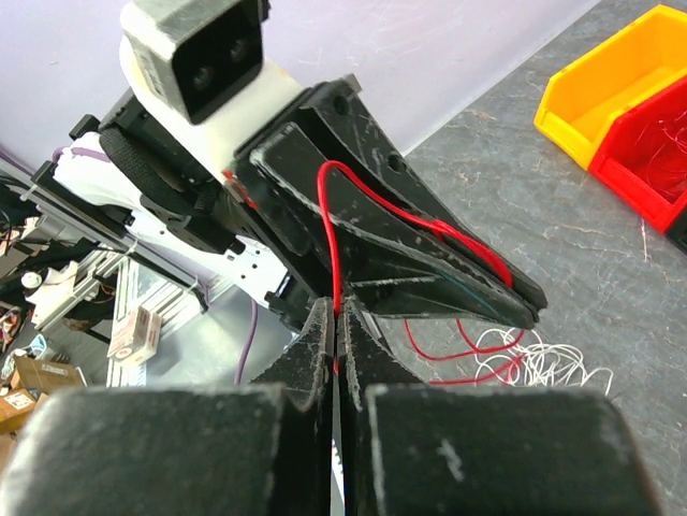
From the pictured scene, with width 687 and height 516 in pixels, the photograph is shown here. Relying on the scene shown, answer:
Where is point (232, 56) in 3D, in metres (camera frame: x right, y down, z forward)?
(-0.041, -0.076, 0.157)

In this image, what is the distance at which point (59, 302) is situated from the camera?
120.5 cm

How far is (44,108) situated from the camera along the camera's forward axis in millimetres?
589

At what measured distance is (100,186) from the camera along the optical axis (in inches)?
15.33

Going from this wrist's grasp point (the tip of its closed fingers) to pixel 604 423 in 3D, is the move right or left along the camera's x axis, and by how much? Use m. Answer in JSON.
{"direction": "right", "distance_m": 0.023}

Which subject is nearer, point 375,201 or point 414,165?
point 375,201

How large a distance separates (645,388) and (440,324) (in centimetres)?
21.8

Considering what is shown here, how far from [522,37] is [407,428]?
885mm

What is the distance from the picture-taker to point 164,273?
32.02 inches

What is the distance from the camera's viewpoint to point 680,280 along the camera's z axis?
1.340 ft

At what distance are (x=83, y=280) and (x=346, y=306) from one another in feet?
4.33

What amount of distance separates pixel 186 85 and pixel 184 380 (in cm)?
70.8

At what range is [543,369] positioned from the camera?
0.43 metres

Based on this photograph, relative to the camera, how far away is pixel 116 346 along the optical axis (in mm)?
823

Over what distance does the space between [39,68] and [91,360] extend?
7.683 ft

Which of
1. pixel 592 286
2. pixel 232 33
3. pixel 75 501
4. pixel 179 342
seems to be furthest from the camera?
pixel 179 342

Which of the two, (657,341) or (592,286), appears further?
(592,286)

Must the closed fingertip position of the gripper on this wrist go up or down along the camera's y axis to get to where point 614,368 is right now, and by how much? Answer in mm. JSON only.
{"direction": "down", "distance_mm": 87}

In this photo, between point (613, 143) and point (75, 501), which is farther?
point (613, 143)

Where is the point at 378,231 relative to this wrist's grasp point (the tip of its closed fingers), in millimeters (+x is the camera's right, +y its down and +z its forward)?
(17, -29, 14)

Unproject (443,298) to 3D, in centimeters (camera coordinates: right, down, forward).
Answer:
(4.4, 1.7, 18.1)

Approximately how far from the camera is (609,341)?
1.363 feet

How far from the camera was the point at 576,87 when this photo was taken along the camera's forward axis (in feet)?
1.77

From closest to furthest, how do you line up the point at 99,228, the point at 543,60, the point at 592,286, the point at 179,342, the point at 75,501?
the point at 75,501 → the point at 592,286 → the point at 99,228 → the point at 543,60 → the point at 179,342

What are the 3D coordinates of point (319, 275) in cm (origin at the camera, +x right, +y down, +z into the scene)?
(-1.1, 0.8, 21.0)

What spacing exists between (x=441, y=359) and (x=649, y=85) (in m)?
0.45

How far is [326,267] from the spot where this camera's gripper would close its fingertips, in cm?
4.7
